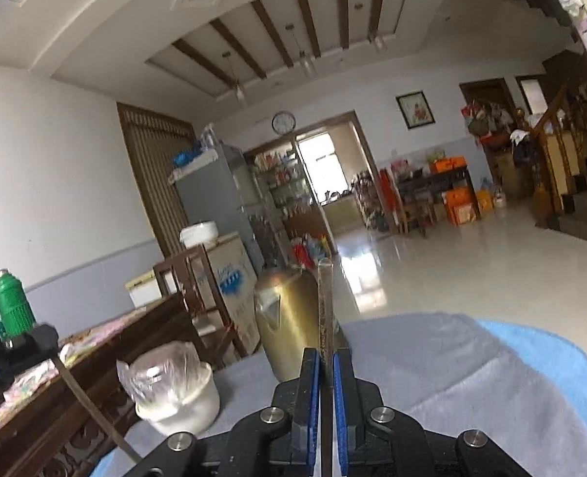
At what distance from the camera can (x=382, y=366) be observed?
0.468 meters

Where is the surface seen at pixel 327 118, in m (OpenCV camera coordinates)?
(0.477, -1.847, 4.310)

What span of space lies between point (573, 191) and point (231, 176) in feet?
11.029

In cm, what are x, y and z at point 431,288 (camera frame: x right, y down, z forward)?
(103.2, 35.8, 205.4)

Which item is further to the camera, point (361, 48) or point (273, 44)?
point (361, 48)

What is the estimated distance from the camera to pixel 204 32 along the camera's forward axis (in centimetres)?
223.1

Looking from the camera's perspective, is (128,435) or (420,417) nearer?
(420,417)

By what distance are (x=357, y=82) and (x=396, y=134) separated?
101.8 centimetres

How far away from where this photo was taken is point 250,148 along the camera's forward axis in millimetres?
4574

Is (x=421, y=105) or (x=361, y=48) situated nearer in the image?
(x=361, y=48)

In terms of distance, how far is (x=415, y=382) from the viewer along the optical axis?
0.389 m

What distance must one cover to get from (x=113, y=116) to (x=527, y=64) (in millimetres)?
6087

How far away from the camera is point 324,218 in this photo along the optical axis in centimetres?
461.4

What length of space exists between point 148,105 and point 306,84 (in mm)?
2434

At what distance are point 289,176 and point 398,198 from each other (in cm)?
168.6

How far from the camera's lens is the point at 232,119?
451.6 cm

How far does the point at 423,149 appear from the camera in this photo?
4.113m

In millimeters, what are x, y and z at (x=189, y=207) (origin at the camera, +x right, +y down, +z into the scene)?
(-1071, -343, 2973)

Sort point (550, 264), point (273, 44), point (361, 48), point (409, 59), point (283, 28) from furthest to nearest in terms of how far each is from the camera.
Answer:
1. point (409, 59)
2. point (361, 48)
3. point (273, 44)
4. point (283, 28)
5. point (550, 264)

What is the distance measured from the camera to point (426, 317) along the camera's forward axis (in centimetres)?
56.2

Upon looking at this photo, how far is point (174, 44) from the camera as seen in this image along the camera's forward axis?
2156 millimetres

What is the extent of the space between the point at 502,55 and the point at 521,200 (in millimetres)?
2631

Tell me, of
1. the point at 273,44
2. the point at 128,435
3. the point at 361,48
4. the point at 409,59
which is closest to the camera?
the point at 128,435
